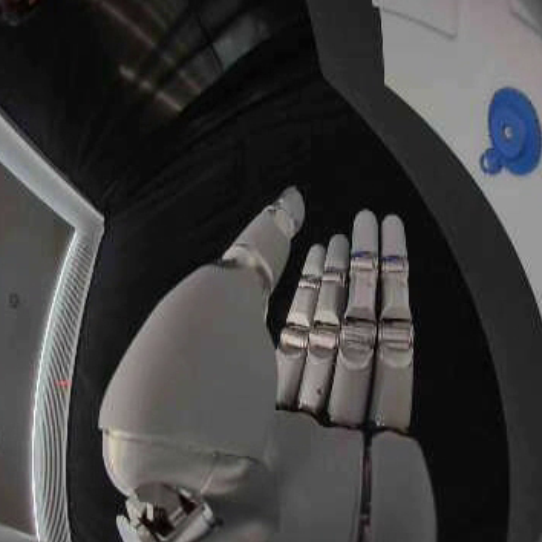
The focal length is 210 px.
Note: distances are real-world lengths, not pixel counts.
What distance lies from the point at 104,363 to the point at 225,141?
124.0 cm

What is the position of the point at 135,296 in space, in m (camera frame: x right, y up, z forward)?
(-0.722, -0.100, 0.960)

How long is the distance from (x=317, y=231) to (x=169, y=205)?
0.854 metres

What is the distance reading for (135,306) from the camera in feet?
3.061

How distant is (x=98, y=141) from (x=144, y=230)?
2.262 feet

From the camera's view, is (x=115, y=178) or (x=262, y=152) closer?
(x=262, y=152)

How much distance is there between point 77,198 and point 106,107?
71.0 centimetres

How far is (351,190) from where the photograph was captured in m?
0.720

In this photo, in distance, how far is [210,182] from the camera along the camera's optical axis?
1.011 m

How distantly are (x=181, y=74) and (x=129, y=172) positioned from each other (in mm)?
726

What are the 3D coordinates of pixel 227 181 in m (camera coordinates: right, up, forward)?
(-0.207, 0.351, 0.965)

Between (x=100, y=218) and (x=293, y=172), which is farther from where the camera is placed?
(x=100, y=218)

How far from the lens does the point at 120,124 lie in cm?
102.8

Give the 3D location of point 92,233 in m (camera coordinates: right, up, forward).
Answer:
(-1.455, 0.277, 1.314)

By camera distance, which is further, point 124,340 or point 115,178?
point 115,178

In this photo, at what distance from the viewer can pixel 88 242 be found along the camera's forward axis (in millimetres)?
1269

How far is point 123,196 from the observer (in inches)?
55.74

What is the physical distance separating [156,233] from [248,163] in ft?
1.945

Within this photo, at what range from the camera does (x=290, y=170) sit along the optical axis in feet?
2.786

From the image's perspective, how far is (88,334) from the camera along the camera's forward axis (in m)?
1.054

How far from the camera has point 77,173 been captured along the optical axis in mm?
1135
